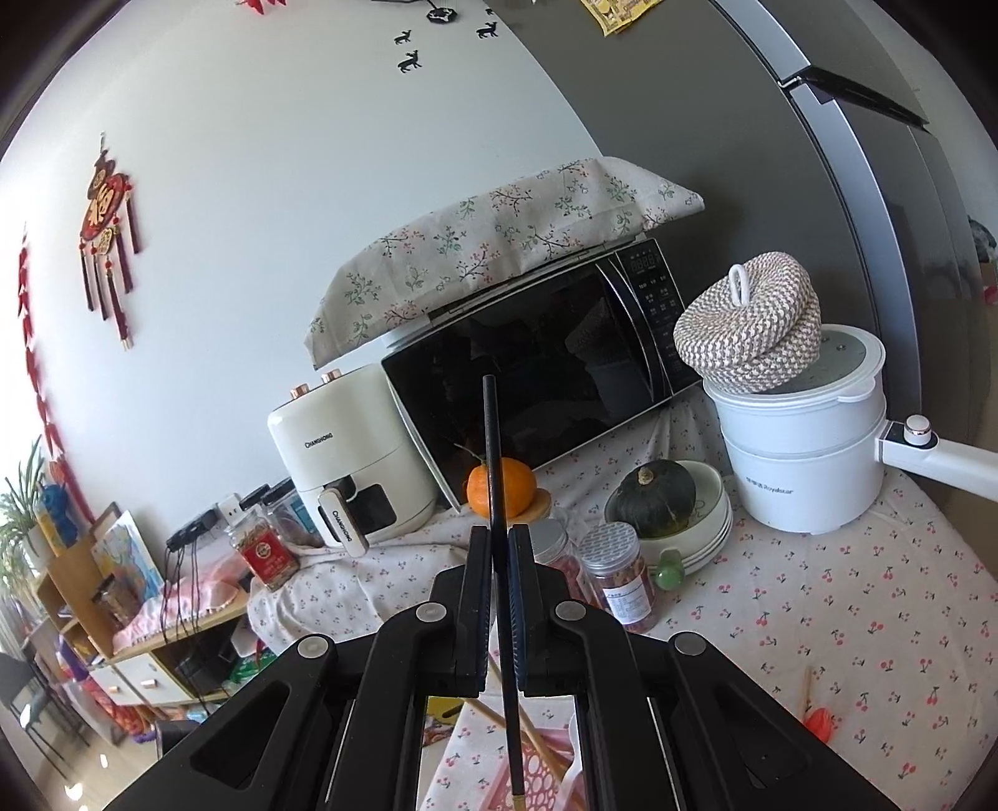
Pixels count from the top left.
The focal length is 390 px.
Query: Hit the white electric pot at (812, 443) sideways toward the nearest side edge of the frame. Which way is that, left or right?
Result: Right
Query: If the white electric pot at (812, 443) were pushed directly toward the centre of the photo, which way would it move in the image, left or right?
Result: Left
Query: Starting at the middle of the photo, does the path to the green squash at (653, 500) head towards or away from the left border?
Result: Away from
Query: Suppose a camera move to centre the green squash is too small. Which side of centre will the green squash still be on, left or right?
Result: Right
